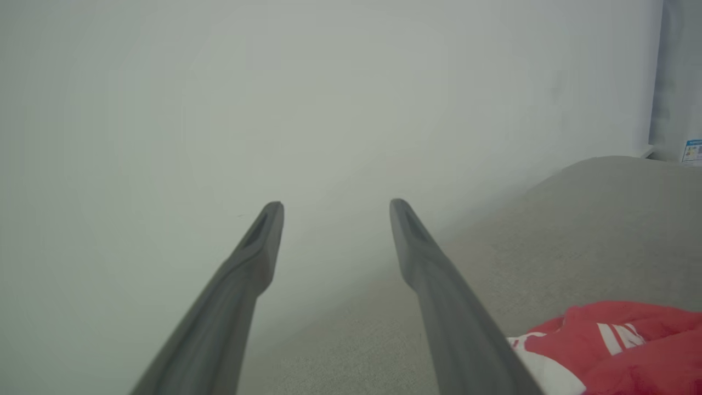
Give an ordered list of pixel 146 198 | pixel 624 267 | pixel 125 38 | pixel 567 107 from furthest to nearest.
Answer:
pixel 567 107 → pixel 146 198 → pixel 125 38 → pixel 624 267

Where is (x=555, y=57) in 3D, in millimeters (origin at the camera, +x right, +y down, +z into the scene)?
(485, -309, 610)

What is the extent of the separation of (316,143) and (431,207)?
297mm

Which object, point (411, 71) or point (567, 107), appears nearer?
point (411, 71)

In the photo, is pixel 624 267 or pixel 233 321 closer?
pixel 233 321

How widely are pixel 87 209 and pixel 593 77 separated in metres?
1.119

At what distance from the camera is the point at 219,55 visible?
1.300 ft

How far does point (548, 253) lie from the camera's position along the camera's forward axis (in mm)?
371

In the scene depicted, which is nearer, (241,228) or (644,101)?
(241,228)

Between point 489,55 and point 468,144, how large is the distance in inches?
7.38

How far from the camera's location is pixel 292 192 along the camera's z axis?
1.593 feet

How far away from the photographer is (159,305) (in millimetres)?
459

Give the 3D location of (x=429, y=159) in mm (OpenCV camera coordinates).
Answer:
(168, -62, 565)

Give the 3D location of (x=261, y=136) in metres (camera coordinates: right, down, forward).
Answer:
(-0.146, -0.087, 0.444)

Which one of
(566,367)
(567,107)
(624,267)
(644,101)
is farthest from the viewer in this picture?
(644,101)

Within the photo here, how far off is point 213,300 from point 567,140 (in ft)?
2.938

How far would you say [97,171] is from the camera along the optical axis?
1.246ft

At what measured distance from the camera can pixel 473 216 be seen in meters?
0.650

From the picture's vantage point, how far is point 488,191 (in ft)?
2.122

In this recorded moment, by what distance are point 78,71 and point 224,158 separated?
8.63 inches

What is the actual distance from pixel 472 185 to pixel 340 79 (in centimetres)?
38.6

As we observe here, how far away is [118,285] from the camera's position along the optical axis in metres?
0.429

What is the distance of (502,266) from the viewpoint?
0.378m
